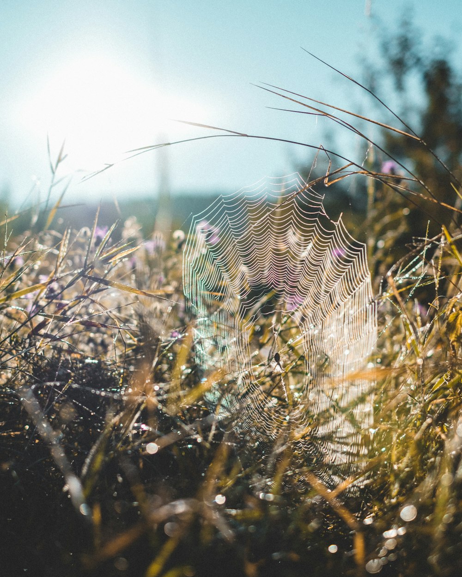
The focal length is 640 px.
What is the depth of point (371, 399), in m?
0.553
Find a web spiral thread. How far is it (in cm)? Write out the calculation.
Pixel: (284, 323)
Edges: (247, 187), (331, 485)
Span in pixels = √((331 − 247)² + (485 − 187)²) = 310 px
Physical span ≈ 31.0 cm
Distance = focal length × physical span / span in pixels = 640 × 31.0 / 310 = 64.0 cm
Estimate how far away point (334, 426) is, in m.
0.547
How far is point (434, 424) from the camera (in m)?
0.472
